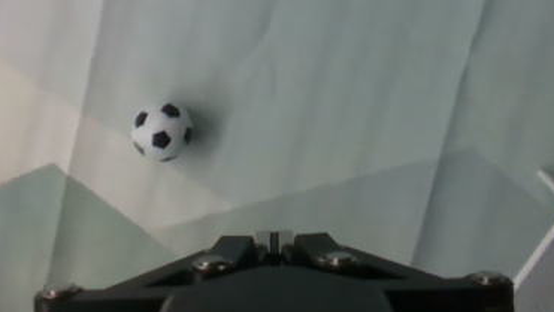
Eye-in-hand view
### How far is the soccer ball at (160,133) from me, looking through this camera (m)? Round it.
0.39 meters

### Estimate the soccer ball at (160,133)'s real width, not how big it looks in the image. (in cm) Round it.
4 centimeters

